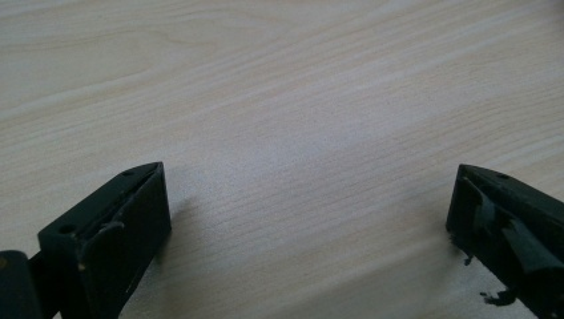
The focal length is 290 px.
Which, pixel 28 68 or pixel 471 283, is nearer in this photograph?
pixel 471 283

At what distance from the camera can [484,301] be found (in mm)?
86

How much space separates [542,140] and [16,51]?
0.758ft

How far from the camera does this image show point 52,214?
0.101 m

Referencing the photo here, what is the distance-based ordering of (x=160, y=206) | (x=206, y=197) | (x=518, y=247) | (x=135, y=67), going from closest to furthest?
(x=518, y=247) → (x=160, y=206) → (x=206, y=197) → (x=135, y=67)

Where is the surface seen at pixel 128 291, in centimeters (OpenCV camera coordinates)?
(-3.7, 3.1, 6.8)

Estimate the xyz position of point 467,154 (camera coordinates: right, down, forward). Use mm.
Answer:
(70, -2, 108)

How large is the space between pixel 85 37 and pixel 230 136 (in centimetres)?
9.4

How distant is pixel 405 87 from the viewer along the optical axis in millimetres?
123

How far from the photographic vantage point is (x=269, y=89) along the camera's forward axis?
0.405ft

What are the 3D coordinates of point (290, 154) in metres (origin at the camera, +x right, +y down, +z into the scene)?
(0.003, -0.002, 0.109)

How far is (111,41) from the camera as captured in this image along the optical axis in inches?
5.41

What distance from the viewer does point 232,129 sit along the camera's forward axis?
115mm

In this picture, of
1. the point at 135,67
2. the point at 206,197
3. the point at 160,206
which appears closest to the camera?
the point at 160,206

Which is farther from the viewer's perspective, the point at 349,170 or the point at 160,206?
the point at 349,170

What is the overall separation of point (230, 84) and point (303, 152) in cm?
4.5

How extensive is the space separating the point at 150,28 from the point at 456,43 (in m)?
0.147

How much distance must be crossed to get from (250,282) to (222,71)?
88 millimetres

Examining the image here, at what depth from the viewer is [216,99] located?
0.122 meters

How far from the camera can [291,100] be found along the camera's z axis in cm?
12.1

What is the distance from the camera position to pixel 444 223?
9.7 centimetres

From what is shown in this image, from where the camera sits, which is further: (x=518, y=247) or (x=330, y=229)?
(x=330, y=229)
